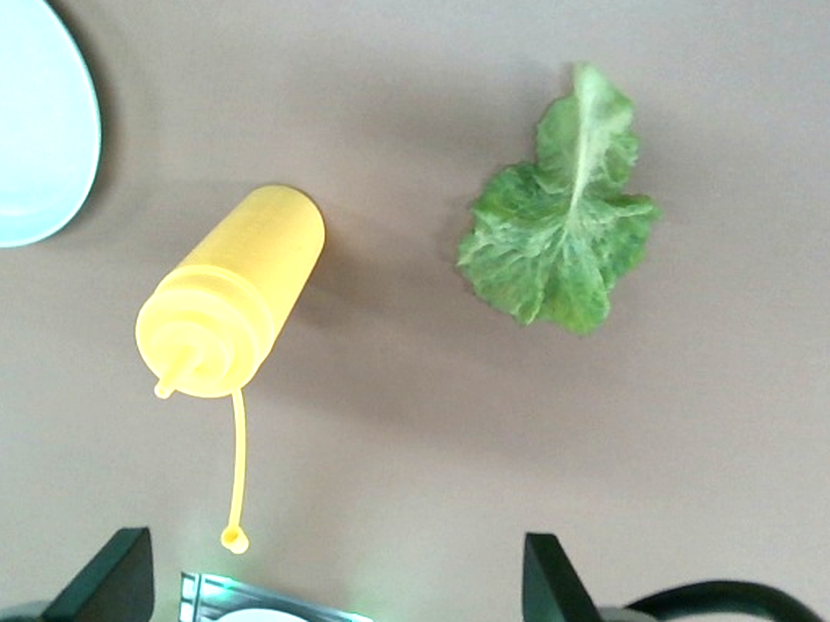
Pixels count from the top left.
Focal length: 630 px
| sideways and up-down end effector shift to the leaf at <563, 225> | Right by 0.126 meters, up by 0.090 meters. |
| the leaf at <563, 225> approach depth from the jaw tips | 0.246 meters. |
